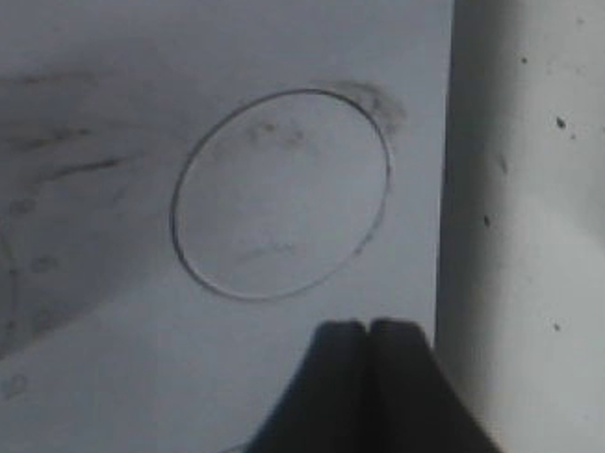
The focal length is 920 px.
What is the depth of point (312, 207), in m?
0.143
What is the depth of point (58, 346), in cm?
13.1
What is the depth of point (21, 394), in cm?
13.1
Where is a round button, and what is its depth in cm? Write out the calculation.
Pixel: (281, 194)
Edges: (185, 259), (378, 131)
Span in pixels = √((378 - 185)² + (259 - 131)²) = 232 px
Physical span ≈ 3.5 cm
Distance = focal length × physical span / span in pixels = 920 × 3.5 / 232 = 13.9 cm
